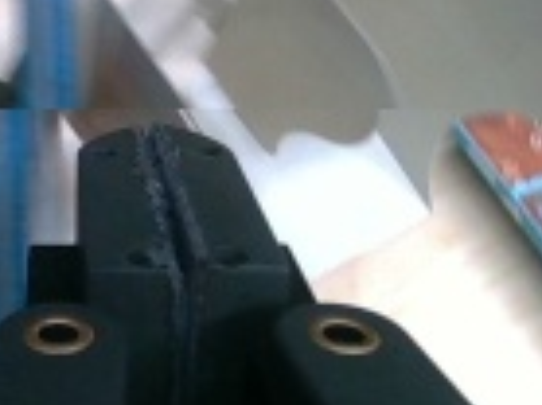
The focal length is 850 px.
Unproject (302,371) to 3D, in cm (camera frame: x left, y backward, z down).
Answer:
(-0.2, -7.2, 1.4)

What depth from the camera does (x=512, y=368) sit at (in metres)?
0.459

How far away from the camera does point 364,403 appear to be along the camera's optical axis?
6.9 centimetres

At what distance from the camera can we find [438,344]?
0.452m

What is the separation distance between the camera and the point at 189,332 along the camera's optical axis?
3.25 inches

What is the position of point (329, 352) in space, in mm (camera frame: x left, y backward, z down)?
(-4, -74, 12)

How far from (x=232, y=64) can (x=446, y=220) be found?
142 millimetres

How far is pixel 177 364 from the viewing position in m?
0.083

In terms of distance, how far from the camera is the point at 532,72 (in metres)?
0.359

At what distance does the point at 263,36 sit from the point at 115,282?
30.4 centimetres

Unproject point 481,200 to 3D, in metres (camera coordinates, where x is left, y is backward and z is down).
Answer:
(-0.106, -0.480, -0.002)

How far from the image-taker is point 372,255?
0.456m

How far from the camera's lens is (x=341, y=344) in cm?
7.9

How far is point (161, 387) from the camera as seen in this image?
0.083 m

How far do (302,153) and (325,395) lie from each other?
39.2 cm

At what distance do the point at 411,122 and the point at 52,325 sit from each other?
385mm
